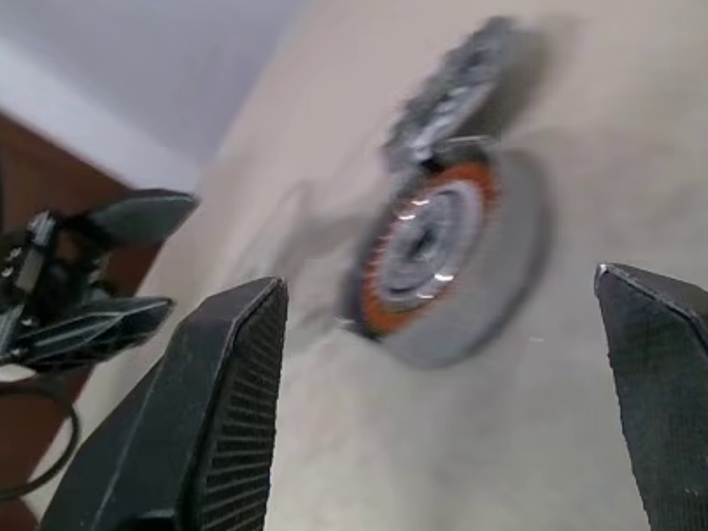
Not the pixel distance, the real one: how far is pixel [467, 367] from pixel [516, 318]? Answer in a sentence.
I get 2.7 cm.
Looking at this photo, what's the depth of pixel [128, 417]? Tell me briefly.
About 6.8 cm from the camera.
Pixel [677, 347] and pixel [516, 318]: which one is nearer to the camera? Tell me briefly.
Pixel [677, 347], it seems.
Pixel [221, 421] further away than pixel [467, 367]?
no
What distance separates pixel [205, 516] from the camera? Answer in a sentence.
The camera is 6.4 cm from pixel [205, 516].
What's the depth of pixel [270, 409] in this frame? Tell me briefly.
Maybe 9.0 cm.
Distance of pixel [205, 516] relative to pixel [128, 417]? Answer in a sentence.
They're about 1.2 cm apart.
